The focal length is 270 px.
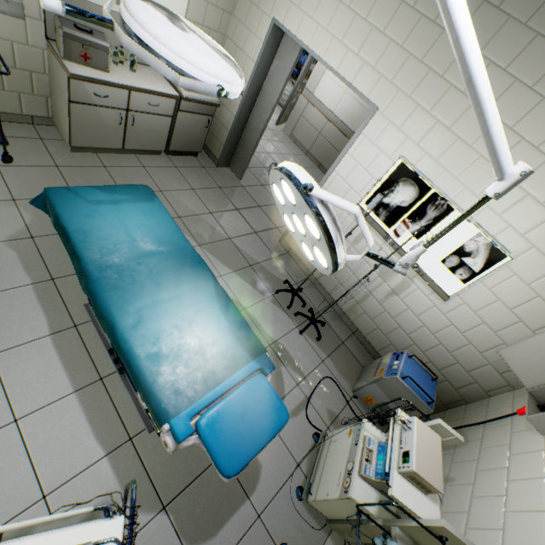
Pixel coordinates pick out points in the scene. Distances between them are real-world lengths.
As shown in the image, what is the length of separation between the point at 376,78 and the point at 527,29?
114cm

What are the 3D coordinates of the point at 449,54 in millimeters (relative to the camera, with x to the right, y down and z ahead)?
(1539, -1904, 2384)

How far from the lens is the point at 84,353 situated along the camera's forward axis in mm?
2149

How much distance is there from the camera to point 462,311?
9.32 feet

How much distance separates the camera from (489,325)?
271 centimetres

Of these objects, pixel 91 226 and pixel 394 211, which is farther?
pixel 394 211

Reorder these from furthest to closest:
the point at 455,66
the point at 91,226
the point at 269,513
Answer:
1. the point at 455,66
2. the point at 269,513
3. the point at 91,226

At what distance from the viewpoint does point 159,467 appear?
195 centimetres

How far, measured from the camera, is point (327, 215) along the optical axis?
3.67 ft

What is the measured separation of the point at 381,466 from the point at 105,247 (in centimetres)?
238

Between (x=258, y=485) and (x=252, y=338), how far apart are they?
126 cm

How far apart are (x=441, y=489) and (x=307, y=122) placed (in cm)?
729

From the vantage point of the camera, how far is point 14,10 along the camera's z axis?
8.39 feet

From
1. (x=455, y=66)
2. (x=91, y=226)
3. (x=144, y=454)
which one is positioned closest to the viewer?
(x=91, y=226)

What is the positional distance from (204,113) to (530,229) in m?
4.11

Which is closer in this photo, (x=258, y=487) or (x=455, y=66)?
(x=258, y=487)

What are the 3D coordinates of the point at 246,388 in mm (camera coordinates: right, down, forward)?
(-157, 712, 1675)

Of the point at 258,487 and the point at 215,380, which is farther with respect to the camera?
the point at 258,487

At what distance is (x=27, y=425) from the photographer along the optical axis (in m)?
1.77

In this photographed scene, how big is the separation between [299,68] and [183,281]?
13.0m

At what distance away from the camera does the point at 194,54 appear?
1190 millimetres

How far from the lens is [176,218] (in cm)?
352

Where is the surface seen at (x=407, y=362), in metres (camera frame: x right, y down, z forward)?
(1.40, 0.94, 2.84)
